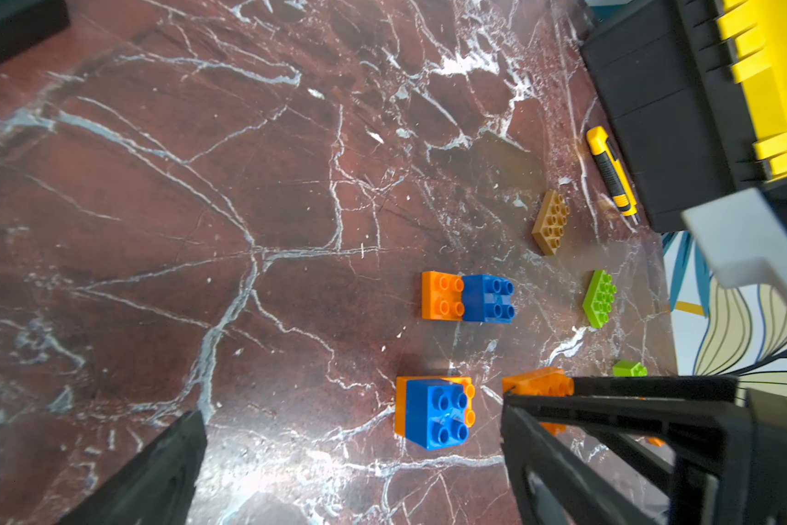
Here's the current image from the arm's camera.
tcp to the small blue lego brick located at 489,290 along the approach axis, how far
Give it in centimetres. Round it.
12 centimetres.
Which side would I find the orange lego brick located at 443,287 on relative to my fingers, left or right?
Right.
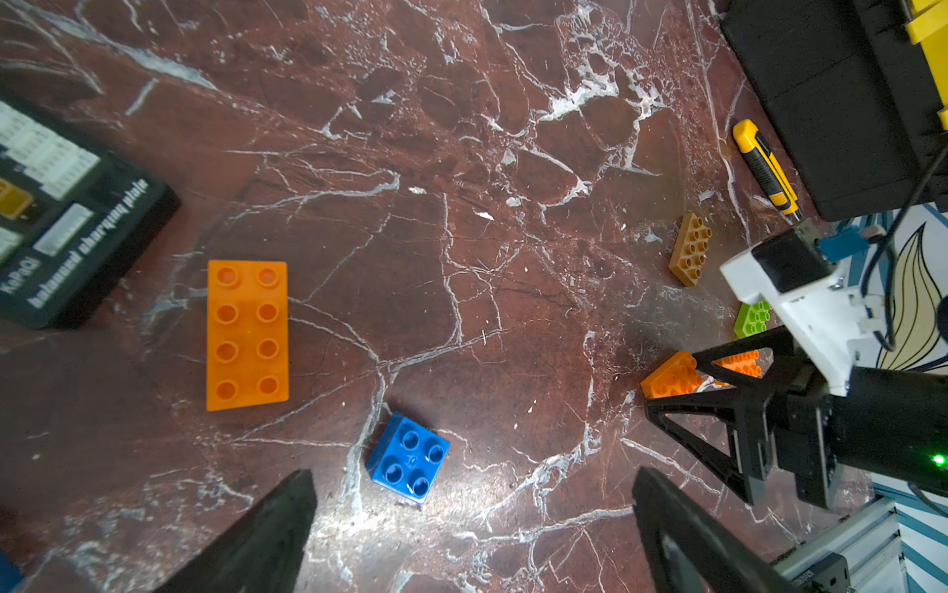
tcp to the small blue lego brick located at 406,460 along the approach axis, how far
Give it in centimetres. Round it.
6 centimetres.
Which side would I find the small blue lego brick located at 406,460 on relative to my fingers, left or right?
Left.
